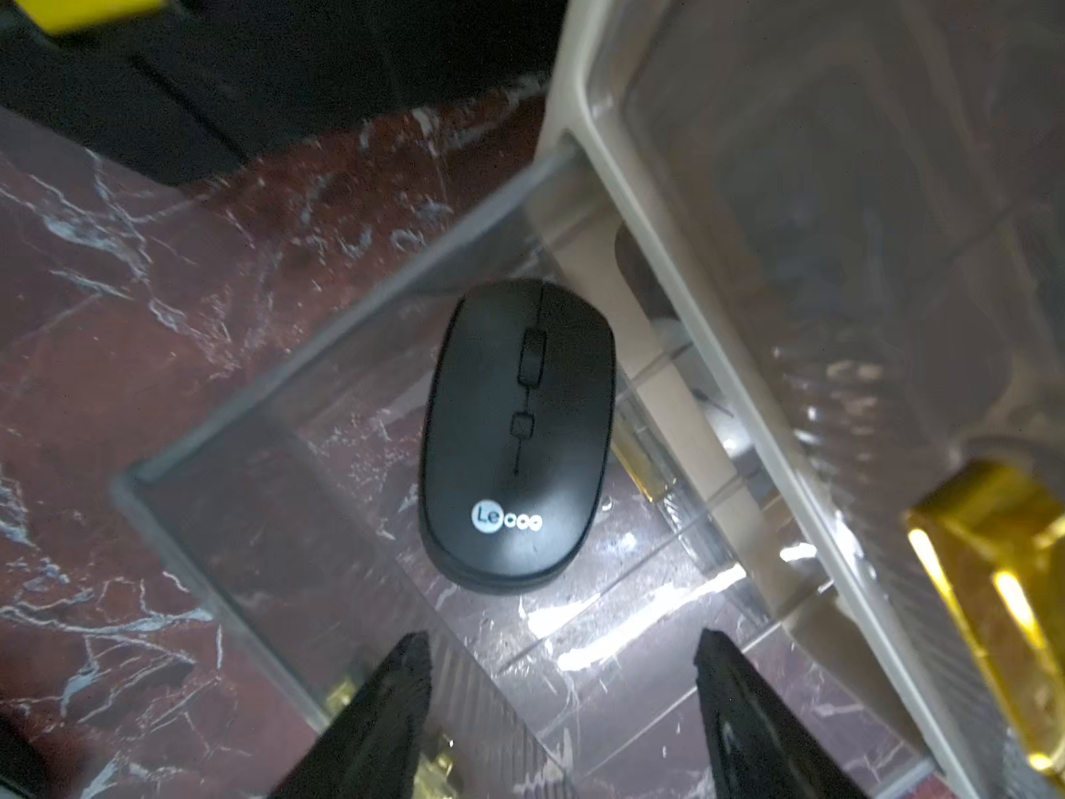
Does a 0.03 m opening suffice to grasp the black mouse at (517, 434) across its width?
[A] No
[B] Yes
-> [A]
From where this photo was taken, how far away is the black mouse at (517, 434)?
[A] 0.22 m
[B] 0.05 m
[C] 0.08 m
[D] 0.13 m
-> [D]
